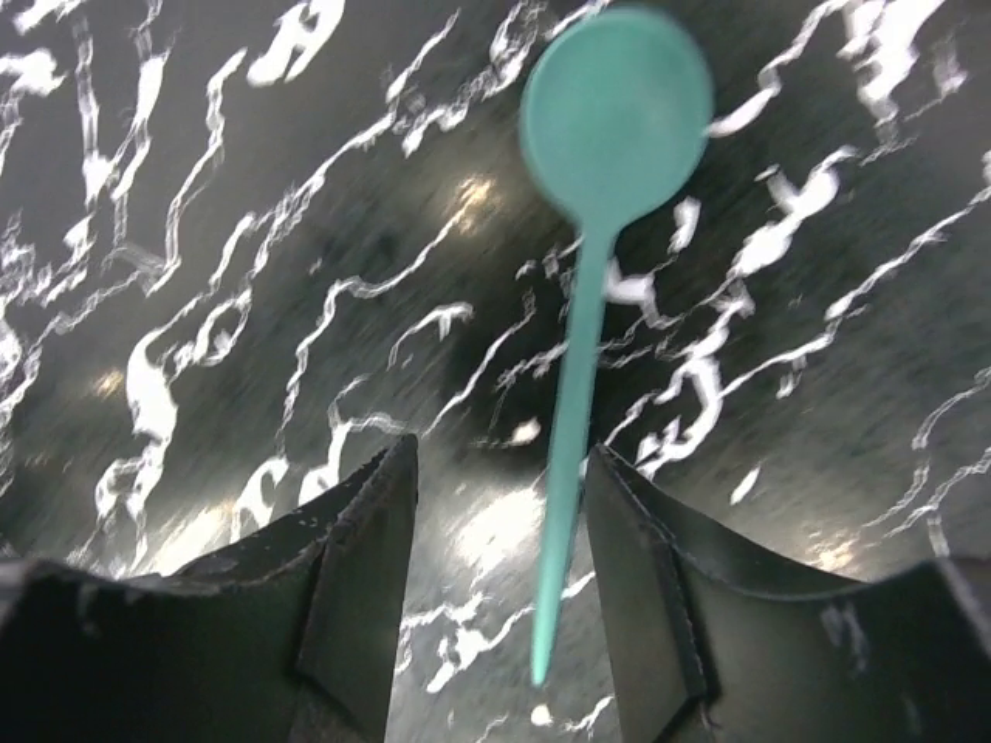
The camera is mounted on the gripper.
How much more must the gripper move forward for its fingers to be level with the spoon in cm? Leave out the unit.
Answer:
5
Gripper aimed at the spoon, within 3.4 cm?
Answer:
nope
